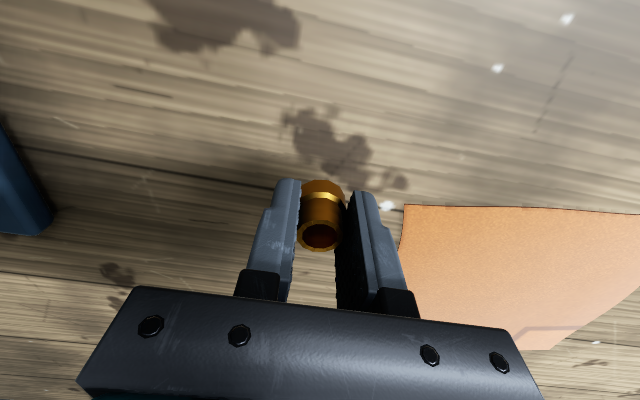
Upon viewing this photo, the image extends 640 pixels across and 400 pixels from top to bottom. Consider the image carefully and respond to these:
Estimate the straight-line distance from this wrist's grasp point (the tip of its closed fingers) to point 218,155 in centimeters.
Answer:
7.5

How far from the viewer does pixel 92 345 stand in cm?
32.7

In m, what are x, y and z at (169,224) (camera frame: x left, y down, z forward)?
(0.110, 0.018, 0.196)

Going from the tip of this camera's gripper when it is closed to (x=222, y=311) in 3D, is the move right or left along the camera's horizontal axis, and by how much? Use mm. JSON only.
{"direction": "left", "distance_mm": 22}

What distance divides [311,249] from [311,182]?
32mm

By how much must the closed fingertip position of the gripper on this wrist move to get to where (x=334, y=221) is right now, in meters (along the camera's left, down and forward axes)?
(-0.006, 0.002, -0.017)

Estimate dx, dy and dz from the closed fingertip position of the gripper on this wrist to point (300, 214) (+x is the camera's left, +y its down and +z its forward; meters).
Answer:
(0.009, -0.001, -0.009)

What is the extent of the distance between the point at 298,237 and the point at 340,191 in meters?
0.03

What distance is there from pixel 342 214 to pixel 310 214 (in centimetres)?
2.1

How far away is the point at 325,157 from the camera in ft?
0.52

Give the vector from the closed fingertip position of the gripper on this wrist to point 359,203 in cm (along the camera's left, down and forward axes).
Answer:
(-1.7, -0.6, -1.8)

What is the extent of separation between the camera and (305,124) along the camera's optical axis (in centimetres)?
14.7

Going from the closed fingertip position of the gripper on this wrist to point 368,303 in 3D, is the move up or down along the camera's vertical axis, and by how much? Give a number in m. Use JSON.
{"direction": "down", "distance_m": 0.025}

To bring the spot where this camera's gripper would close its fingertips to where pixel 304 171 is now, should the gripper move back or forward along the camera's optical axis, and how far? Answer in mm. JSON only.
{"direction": "forward", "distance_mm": 35}

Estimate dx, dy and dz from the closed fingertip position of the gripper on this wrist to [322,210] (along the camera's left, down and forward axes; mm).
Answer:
(-1, -3, -14)

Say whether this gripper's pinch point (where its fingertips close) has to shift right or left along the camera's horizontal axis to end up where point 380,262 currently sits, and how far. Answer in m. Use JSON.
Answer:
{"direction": "right", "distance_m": 0.020}

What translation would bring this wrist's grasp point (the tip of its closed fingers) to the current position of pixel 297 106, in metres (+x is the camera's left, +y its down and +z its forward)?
(0.012, -0.057, 0.009)

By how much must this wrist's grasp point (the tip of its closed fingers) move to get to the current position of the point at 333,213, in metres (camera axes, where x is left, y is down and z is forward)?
(-0.006, -0.001, -0.013)

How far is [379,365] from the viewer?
5.8 cm

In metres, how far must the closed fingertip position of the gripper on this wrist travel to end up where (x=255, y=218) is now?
0.08
